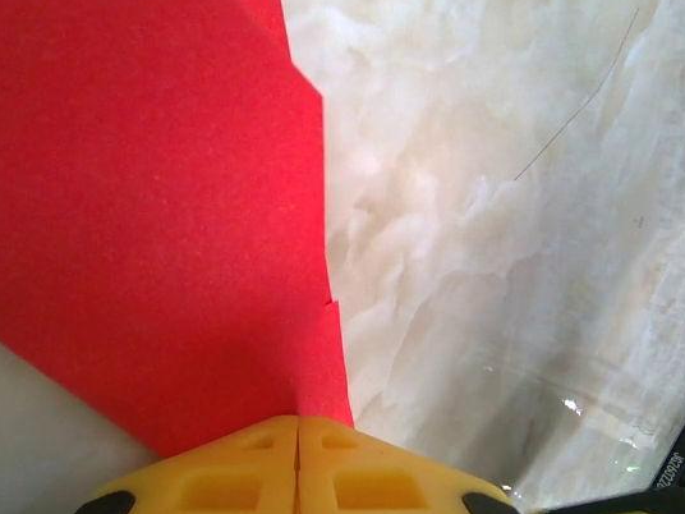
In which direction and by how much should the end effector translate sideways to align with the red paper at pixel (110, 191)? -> left 24 mm
